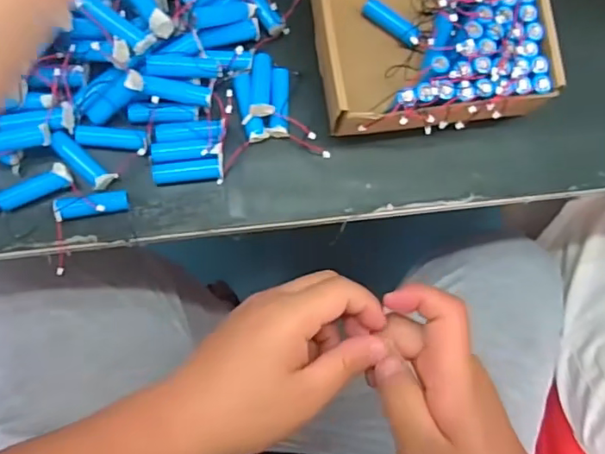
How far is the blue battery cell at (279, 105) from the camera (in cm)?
41.5
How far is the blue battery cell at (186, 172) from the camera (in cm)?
40.0
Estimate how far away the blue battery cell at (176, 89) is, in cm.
38.9
